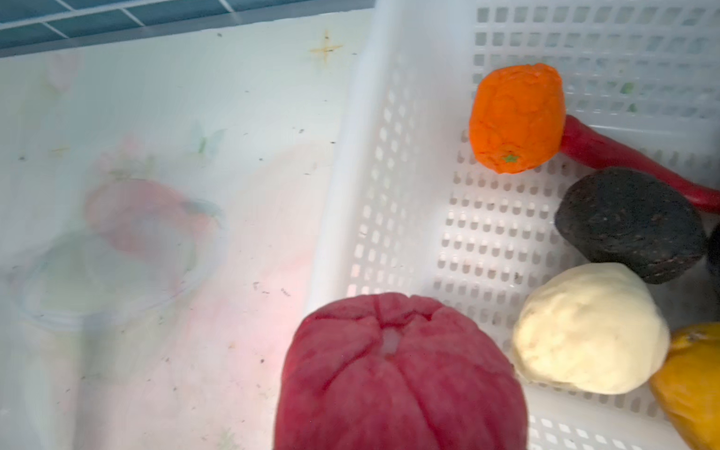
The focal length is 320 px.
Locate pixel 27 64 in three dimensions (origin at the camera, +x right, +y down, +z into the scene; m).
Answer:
(-0.396, -0.177, 0.454)

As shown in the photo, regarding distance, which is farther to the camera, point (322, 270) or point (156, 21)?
point (156, 21)

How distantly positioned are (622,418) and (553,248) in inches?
4.56

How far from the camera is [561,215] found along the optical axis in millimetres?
194

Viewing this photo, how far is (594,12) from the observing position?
17.0 cm

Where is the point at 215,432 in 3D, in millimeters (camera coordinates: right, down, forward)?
(-128, 175, 283)

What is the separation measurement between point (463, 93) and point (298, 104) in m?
0.15

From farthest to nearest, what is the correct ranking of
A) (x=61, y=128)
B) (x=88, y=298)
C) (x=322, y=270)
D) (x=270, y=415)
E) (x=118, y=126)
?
1. (x=61, y=128)
2. (x=118, y=126)
3. (x=88, y=298)
4. (x=270, y=415)
5. (x=322, y=270)

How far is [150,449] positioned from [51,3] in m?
0.46

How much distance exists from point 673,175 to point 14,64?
693 millimetres

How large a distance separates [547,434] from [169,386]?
12.95 inches

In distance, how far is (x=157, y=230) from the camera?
34.5 centimetres

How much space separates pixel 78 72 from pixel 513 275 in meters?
0.52

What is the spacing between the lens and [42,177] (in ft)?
1.35

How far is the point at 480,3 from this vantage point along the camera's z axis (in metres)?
0.19

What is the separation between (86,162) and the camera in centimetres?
39.4

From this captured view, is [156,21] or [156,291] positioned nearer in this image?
[156,291]

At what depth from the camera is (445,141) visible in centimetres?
24.6

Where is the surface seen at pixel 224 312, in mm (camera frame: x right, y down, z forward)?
(-123, 78, 303)

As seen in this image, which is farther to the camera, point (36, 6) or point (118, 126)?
point (36, 6)

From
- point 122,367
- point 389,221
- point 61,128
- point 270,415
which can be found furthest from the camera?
point 61,128

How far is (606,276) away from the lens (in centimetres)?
15.5

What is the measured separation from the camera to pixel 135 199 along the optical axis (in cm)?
36.1
